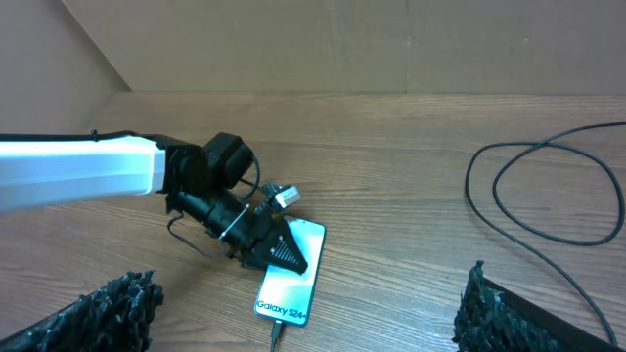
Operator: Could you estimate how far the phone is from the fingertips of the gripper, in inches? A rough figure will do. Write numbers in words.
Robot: fifteen inches
